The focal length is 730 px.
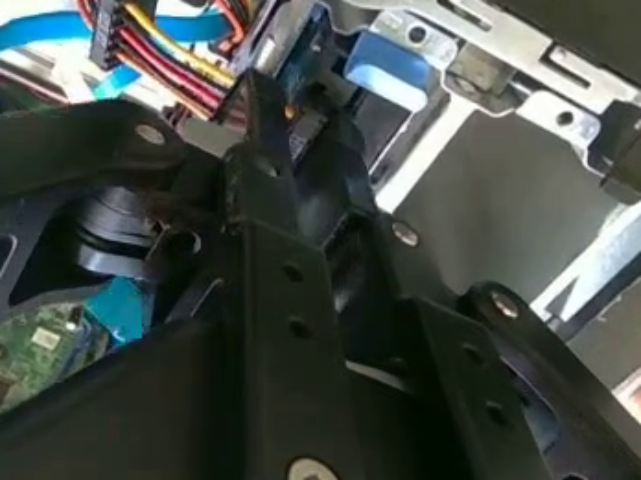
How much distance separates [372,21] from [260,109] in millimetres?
27

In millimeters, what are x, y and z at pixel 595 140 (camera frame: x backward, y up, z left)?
(-153, 20, -55)

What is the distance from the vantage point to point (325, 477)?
0.229ft

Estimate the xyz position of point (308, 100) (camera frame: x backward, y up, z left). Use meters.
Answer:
(-0.156, 0.030, 0.003)

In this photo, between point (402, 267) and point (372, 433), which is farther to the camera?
point (402, 267)

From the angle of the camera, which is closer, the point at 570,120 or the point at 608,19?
the point at 608,19

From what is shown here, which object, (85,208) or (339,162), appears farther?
(339,162)

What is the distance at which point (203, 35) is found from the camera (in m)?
0.189

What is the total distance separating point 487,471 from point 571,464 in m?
0.033

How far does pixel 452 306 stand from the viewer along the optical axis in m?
0.122

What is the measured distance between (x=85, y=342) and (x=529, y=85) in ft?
0.924

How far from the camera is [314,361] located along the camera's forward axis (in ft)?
0.272

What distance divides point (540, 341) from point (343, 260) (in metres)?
0.035

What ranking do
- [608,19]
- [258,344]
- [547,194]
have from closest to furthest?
1. [258,344]
2. [608,19]
3. [547,194]

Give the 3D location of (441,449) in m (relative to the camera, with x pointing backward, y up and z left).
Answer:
(-0.089, -0.024, -0.014)

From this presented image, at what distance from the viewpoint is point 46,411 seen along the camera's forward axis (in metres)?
0.069

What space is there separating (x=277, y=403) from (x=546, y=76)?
88 mm

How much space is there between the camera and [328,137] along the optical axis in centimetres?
15.1

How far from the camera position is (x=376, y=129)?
15.8cm

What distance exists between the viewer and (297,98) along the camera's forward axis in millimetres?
155

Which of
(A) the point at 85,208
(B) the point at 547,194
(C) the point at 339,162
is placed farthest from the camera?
(B) the point at 547,194

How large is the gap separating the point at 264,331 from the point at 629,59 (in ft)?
0.277

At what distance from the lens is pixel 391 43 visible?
0.142m
